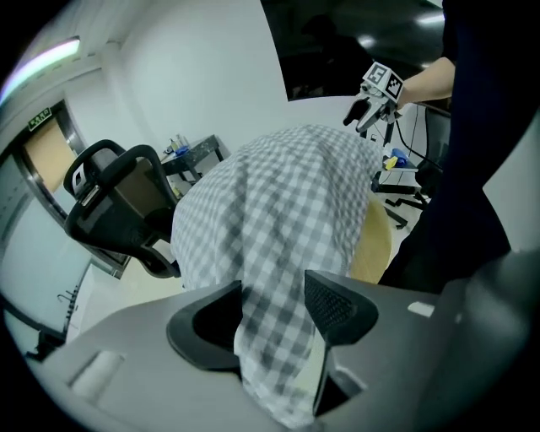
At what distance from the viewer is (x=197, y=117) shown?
1059mm

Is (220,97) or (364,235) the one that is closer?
(364,235)

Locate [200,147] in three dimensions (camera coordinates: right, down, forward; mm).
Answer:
(-678, -619, 1043)

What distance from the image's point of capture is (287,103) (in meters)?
0.848

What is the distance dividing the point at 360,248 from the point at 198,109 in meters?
1.660

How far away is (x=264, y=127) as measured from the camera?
41.43 inches

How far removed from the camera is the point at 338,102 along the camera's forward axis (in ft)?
2.417

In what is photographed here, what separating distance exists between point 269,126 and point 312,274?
1.261 metres

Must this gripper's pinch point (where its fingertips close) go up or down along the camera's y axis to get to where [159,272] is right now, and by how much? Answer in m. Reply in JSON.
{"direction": "down", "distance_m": 0.300}

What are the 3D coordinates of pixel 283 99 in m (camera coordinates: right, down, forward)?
(0.099, -0.913, 0.834)

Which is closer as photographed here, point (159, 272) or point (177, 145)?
point (159, 272)

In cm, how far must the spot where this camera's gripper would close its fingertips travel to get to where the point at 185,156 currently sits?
121.1

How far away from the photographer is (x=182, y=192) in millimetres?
736

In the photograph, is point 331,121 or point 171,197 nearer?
point 171,197

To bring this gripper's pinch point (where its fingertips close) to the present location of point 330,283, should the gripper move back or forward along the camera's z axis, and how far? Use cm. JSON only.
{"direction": "back", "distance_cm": 4.5}

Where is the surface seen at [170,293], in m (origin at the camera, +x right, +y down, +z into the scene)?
(-1.034, 0.834, 0.972)

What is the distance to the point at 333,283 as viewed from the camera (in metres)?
0.064

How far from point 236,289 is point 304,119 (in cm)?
122.5

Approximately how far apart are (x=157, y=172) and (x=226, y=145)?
1.063 metres

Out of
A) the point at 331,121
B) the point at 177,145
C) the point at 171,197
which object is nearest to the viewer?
the point at 171,197

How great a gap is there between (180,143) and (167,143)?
1.224ft

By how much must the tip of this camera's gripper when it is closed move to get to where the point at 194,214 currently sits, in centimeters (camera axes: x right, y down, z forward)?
(-12.8, -4.9, 7.0)

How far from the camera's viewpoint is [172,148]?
1325mm

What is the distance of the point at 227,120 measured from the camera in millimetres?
1051

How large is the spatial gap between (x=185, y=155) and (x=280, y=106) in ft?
2.958

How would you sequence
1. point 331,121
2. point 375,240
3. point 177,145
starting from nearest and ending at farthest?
1. point 375,240
2. point 331,121
3. point 177,145

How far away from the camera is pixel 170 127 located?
1.177m
